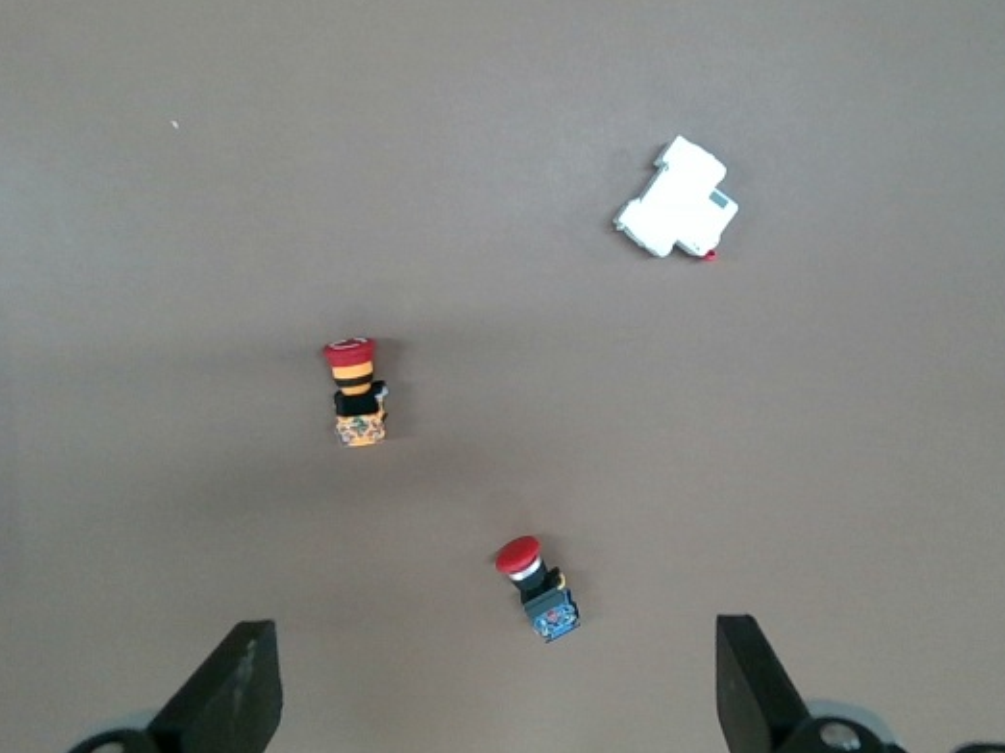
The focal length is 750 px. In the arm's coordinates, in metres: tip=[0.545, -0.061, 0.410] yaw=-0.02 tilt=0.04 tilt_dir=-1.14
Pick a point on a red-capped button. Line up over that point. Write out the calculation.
Red-capped button: pixel (523, 550)
Spot straight below the gripper: (516, 354)
Error right in the image ~ 0.003 m
Error up in the image ~ -0.152 m
Image right, in the arm's axes = (cos(yaw), sin(yaw)) = (cos(-0.02), sin(-0.02)) = (1.000, -0.020)
Image up, in the arm's axes = (-sin(yaw), cos(yaw)) = (0.020, 1.000)
Move = error right * image right + error up * image up = 0.003 * (1.000, -0.020) + (-0.152) * (0.020, 1.000) = (0.000, -0.152) m
Goal = tip + move = (0.545, -0.061) + (0.000, -0.152) = (0.545, -0.213) m
Distance to move = sqrt(0.000**2 + (-0.152)**2) = 0.152 m
Lined up before moving (within 0.02 m)? 0.152 >= 0.02, so no
